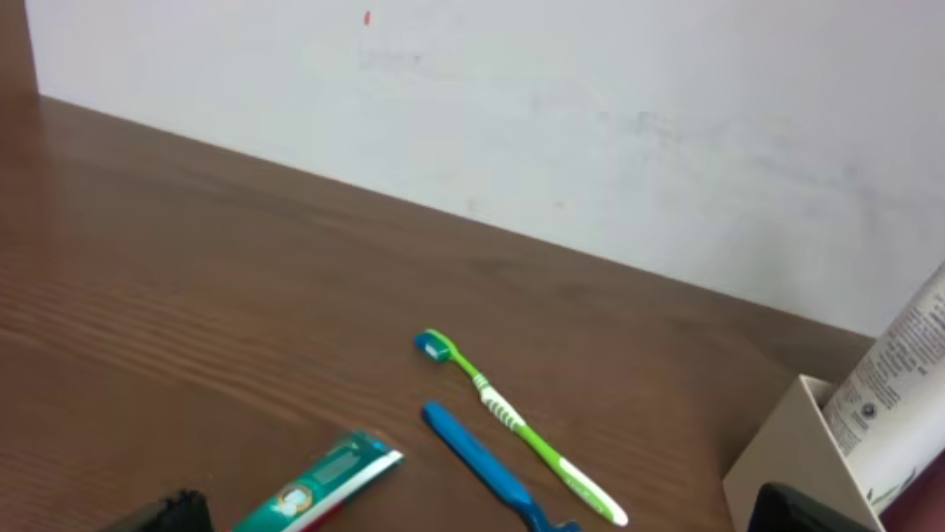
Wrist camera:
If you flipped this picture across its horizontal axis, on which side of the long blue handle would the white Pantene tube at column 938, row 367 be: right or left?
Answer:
right
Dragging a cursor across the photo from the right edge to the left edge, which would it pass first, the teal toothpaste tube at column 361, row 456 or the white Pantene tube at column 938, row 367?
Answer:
the white Pantene tube
